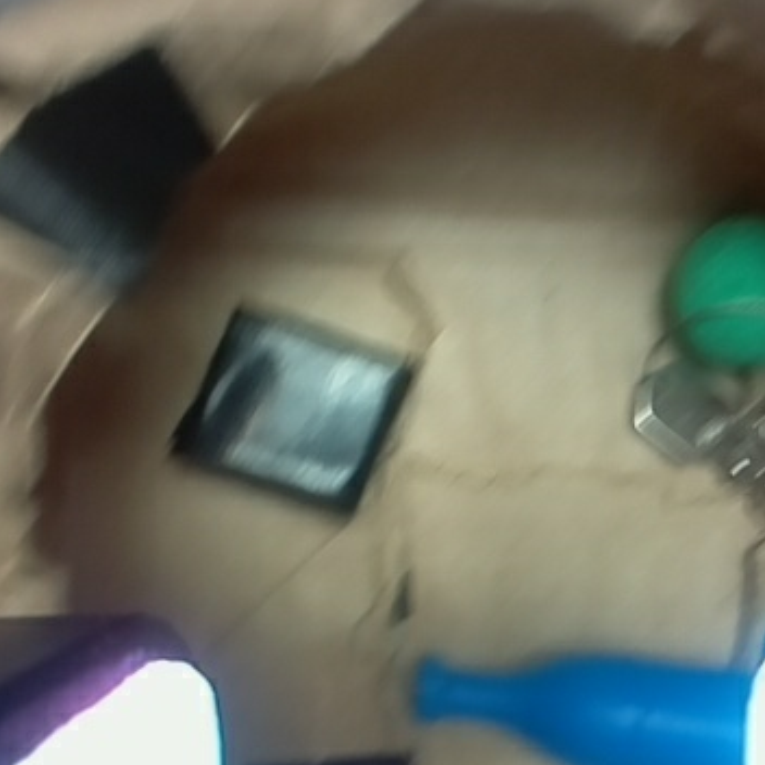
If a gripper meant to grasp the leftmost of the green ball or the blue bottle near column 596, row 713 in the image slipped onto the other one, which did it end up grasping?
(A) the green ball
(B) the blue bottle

(A) the green ball

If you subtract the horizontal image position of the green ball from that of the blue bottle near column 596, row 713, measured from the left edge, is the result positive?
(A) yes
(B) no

(B) no

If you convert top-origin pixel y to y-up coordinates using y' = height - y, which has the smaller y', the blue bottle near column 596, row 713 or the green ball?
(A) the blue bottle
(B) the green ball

(A) the blue bottle

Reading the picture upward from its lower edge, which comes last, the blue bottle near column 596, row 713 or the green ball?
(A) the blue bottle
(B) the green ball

(B) the green ball

